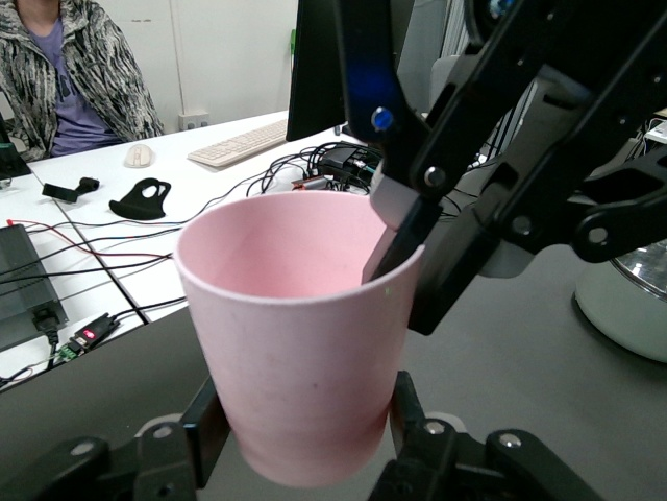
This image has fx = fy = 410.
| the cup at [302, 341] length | 3.8 inches |
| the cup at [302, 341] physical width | 2.3 inches |
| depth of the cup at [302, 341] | 3.6 inches |
